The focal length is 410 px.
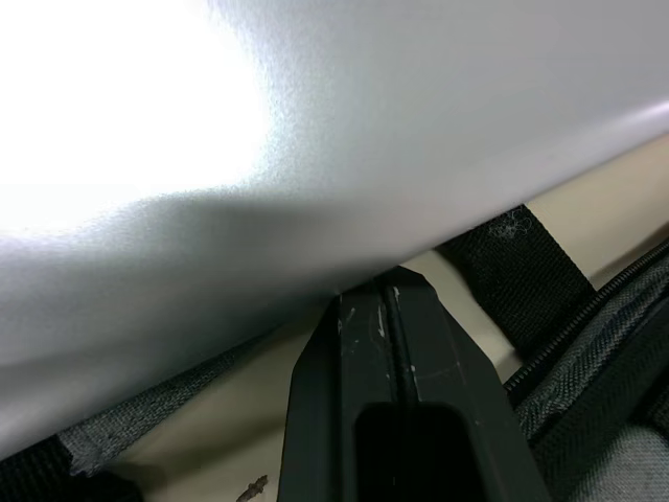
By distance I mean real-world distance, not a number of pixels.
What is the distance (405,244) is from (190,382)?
51mm

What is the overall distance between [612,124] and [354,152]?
6.6 cm

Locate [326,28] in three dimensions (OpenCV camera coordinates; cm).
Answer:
(-0.2, -3.9, 7.3)

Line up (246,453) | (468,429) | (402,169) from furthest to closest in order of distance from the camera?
(246,453)
(402,169)
(468,429)

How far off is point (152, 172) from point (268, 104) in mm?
22

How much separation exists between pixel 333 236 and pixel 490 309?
5.7 cm

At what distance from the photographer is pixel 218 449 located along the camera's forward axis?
0.320 ft

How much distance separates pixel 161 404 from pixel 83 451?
0.057ft

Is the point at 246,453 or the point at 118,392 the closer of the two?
the point at 118,392

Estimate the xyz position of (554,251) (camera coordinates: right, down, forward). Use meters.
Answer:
(0.059, 0.001, 0.112)

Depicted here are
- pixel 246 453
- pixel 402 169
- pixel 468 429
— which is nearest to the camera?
pixel 468 429

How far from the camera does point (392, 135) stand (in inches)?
2.98

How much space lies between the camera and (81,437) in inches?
3.15

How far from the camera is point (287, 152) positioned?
0.071m

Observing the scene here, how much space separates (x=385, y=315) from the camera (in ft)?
0.230

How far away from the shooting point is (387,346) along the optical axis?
6.7 cm

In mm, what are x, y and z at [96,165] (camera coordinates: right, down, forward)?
(-38, -13, 65)

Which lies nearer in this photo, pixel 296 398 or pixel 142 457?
pixel 296 398

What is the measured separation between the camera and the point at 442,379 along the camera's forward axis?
6.1 cm

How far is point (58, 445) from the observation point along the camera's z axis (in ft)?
0.260

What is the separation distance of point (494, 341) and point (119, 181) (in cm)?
9.7

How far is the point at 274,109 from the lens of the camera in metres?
0.071

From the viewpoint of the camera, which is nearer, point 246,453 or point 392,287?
point 392,287
